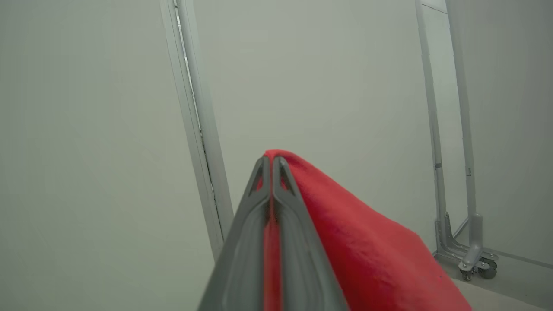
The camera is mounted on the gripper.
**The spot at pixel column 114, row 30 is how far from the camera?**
39.8 cm

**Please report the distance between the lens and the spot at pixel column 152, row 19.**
43.1 cm

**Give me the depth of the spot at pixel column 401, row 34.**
81.3 cm

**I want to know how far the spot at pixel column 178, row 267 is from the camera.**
44.4 cm

